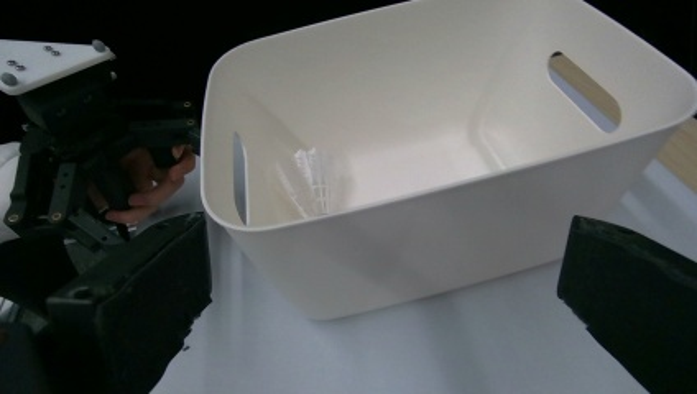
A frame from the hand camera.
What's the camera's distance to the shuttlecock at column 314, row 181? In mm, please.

322

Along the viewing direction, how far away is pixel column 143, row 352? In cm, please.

6.3

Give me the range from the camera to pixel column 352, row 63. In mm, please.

310

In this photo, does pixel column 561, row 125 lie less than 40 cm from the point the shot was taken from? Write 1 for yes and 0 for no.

1

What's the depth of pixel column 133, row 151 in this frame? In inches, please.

12.3

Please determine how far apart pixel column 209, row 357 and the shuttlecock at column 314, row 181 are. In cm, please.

16.7

